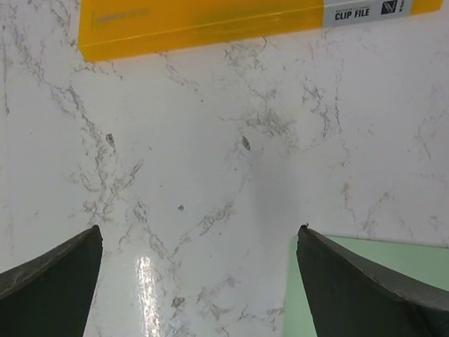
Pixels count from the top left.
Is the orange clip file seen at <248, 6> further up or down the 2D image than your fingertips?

up

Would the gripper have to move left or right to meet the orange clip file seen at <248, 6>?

right

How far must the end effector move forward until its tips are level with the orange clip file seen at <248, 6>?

0.234 m

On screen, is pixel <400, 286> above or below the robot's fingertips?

below

